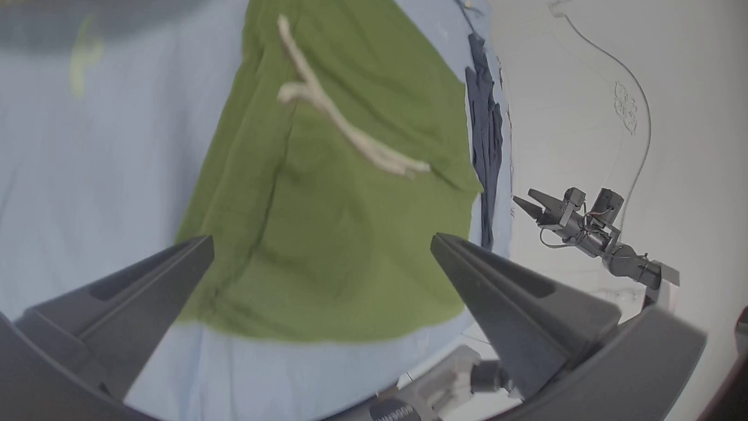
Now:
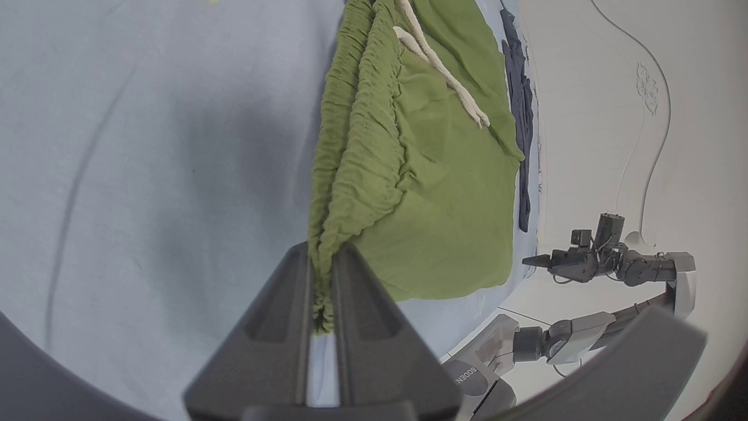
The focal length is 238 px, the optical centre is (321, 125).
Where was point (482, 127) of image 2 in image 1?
[412, 174]
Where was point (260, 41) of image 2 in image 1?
[116, 127]
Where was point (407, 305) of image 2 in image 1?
[296, 357]
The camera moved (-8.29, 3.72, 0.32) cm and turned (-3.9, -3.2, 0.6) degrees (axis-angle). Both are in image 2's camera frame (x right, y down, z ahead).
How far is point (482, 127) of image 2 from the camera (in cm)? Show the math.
Same point in image 1: (412, 174)
Lens distortion: too large to triangulate
Depth by eye: about 25.6 cm
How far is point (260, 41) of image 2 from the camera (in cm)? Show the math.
Same point in image 1: (116, 127)
Lens distortion: too large to triangulate
Depth by eye: about 11.5 cm
